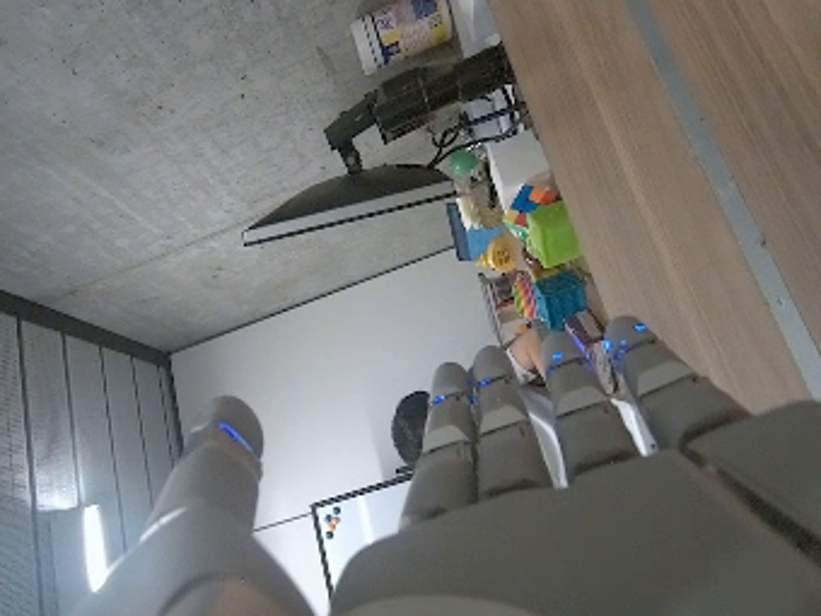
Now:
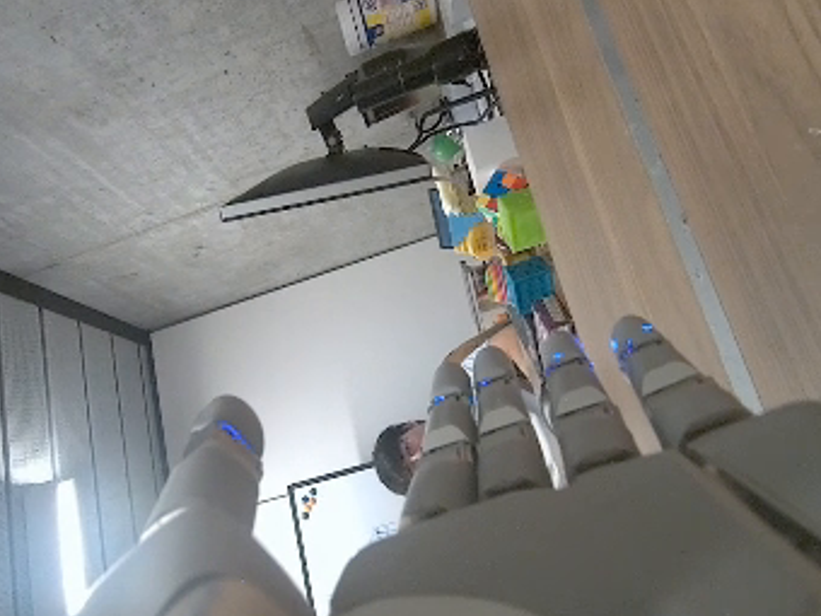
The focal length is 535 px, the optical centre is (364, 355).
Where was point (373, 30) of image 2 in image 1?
[388, 48]
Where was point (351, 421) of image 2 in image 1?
[371, 436]
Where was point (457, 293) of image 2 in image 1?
[476, 305]
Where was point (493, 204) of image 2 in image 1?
[522, 219]
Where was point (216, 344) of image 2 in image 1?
[235, 363]
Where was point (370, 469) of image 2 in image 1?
[392, 486]
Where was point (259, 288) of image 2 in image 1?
[277, 307]
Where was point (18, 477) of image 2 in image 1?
[43, 496]
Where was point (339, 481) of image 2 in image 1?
[361, 500]
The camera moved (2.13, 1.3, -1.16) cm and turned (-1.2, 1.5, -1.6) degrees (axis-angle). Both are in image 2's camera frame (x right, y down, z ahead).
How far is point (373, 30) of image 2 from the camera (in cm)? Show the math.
Match in image 1: (388, 48)
Lens distortion: small, but non-square pixels can throw off triangulation
Depth ≈ 119.1 cm
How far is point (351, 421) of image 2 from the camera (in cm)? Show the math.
Match in image 1: (371, 436)
Lens distortion: small
Corrected for the turn = (371, 436) rotated by (1.2, -1.5, 1.6) degrees = (355, 425)
Shift in x = 355 − 351 = 4 px, too small to triangulate
Depth ≈ 234.5 cm
